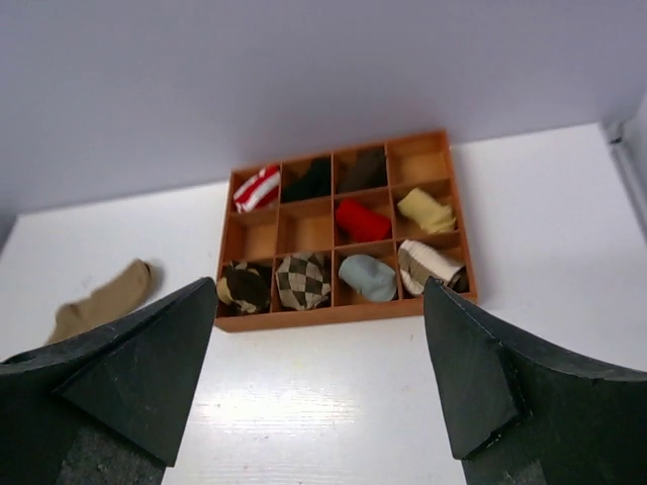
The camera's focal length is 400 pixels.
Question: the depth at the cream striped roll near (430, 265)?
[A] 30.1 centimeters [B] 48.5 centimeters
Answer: [B] 48.5 centimeters

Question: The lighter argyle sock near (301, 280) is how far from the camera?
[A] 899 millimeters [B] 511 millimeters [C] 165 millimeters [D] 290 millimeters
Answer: [B] 511 millimeters

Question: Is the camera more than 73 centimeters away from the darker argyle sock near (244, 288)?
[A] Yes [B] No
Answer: [B] No

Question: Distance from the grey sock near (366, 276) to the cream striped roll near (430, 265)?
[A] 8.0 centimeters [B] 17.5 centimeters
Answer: [A] 8.0 centimeters

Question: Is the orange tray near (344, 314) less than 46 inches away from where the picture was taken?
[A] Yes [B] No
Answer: [A] Yes

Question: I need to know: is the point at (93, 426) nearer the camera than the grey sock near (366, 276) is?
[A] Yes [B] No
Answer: [A] Yes

